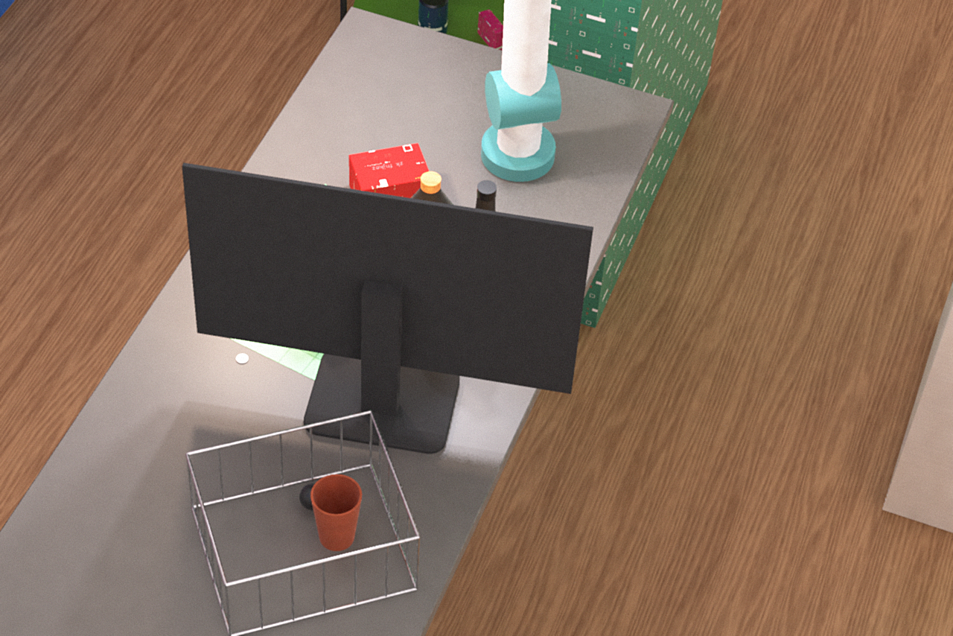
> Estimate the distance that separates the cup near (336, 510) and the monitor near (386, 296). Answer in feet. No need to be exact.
1 foot
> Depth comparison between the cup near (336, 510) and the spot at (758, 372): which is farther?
the spot at (758, 372)
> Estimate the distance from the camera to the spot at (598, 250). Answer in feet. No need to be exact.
11 feet
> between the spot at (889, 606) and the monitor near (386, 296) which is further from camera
the spot at (889, 606)
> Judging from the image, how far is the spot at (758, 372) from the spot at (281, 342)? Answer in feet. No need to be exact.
5 feet
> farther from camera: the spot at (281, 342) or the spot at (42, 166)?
the spot at (42, 166)
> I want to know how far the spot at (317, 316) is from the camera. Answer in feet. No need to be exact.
9 feet
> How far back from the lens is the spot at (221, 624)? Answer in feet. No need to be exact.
9 feet
